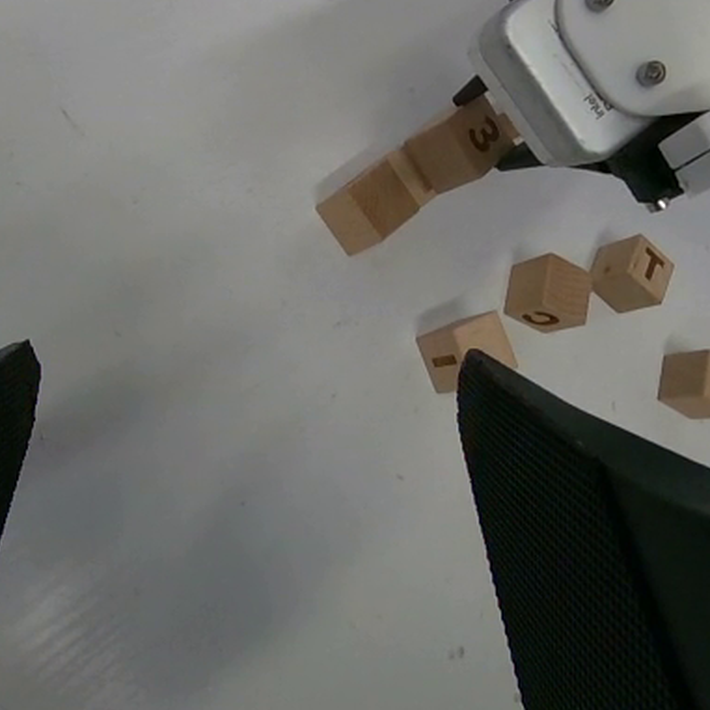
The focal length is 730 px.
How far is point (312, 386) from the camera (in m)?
0.333
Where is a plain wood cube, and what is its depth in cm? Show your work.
Location: (548, 289)
Edges: (510, 286), (587, 299)
Size in the image = √((587 - 510)² + (299 - 286)²) = 78 px
Physical size ≈ 3.9 cm
Distance from the camera = focal length × physical size / size in the image = 730 × 3.9 / 78 = 36.5 cm
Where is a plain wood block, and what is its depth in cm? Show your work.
Location: (697, 382)
Edges: (700, 351), (700, 418)
Size in the image = 418 - 351 = 67 px
Physical size ≈ 3.9 cm
Distance from the camera = focal length × physical size / size in the image = 730 × 3.9 / 67 = 42.5 cm
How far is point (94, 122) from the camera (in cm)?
31.8
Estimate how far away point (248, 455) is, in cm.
31.3
